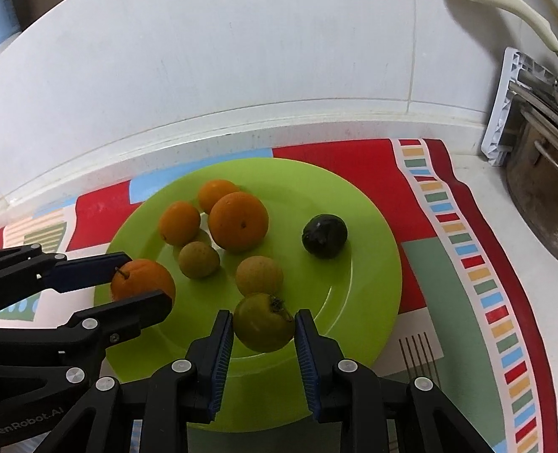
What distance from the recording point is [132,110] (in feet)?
0.701

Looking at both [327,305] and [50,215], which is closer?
[327,305]

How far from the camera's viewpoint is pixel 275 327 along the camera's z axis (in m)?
0.104

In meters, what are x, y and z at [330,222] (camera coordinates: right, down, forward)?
(0.033, -0.003, 0.164)

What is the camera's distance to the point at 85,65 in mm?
162

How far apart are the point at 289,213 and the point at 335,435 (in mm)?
160

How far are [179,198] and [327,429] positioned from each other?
210 millimetres

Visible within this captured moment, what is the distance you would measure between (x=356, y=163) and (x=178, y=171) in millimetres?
178

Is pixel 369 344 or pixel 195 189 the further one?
pixel 195 189

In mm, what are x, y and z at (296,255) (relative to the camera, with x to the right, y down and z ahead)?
(12, 20, 179)

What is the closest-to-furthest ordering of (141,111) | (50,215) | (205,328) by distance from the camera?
(205,328) → (141,111) → (50,215)

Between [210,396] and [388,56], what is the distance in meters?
0.294

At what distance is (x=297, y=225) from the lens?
0.196m

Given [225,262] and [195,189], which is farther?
[195,189]

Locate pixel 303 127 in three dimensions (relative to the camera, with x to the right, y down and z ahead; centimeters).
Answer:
(2.4, -9.8, 24.1)

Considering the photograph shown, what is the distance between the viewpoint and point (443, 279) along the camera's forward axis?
0.161 meters

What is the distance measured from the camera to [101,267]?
12.5cm

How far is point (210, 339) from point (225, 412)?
51 mm

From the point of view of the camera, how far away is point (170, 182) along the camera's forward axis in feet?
0.748

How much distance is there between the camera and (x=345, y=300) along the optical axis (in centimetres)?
14.7

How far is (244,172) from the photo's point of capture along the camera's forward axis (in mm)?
231

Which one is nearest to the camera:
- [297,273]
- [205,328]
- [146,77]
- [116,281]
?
[116,281]

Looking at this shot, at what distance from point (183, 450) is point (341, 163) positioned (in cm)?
24.4
